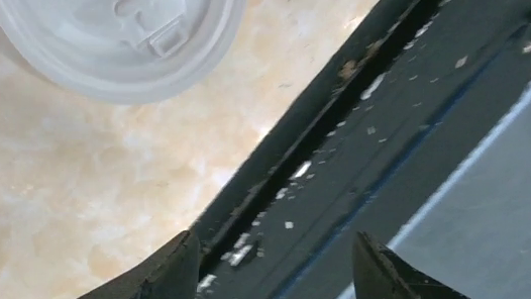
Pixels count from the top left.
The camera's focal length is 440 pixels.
How far away from the fingertips is the lid @ (120, 15)? -> 4.4 inches.
